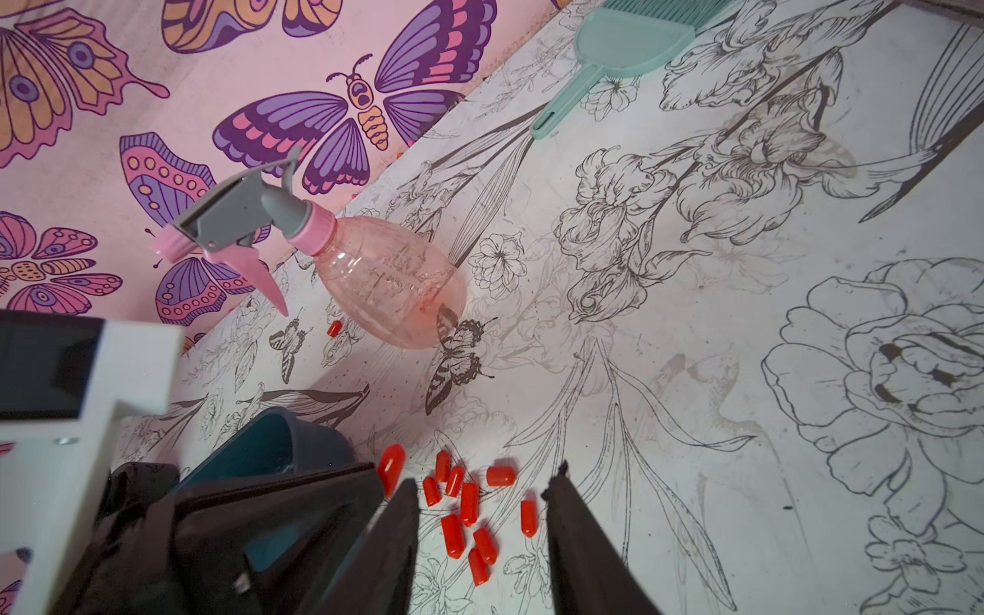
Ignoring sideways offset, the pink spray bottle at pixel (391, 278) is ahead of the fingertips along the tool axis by 16 cm.
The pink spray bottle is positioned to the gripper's left.
